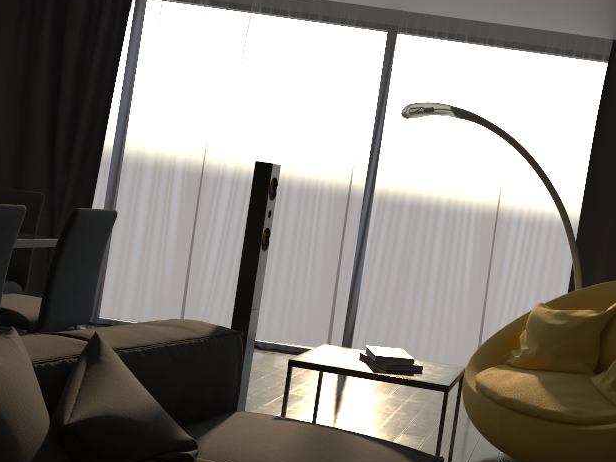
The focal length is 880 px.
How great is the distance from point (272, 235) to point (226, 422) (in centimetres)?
381

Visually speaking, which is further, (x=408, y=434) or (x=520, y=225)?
(x=520, y=225)

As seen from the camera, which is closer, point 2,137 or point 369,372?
point 369,372

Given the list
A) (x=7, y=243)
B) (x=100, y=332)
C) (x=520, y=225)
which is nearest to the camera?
(x=100, y=332)

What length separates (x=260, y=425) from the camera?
2829mm

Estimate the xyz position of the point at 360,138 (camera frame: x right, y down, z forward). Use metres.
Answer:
(0.38, -0.68, 6.49)

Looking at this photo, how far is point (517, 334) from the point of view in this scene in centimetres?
482

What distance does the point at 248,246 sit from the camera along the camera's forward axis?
3.56 m

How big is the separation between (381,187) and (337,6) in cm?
137

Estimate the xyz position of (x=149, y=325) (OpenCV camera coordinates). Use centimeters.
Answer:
(-50, 31, 303)

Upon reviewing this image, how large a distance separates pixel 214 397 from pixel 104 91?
4.20m

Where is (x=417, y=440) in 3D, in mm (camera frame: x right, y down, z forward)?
(556, 1074, 4521)

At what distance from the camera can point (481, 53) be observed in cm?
632

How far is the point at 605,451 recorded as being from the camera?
141 inches

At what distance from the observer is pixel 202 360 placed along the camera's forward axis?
298cm

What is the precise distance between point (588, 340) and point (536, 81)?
2574mm

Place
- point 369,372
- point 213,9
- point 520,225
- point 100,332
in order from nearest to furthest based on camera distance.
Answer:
point 100,332, point 369,372, point 520,225, point 213,9

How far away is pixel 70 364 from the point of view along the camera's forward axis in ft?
8.14

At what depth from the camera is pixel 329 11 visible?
6.57 metres

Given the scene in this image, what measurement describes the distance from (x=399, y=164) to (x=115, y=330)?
392cm

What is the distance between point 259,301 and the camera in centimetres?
363

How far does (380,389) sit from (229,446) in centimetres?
320
